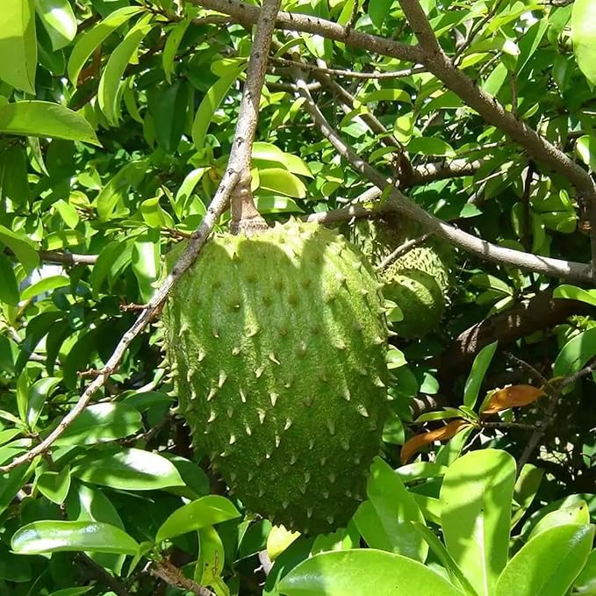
[INFO] the green soursop fruit at (283, 369) distance from lens: 80.7cm
[INFO] distance camera to the dried brown leaf at (431, 438): 100.9cm
[INFO] depth of the green leaf at (72, 538): 76.5cm
[INFO] distance the dried brown leaf at (431, 438) to the green leaf at (72, 538): 36.4cm
[INFO] the surface at (498, 398) depth (from camera): 101.9cm
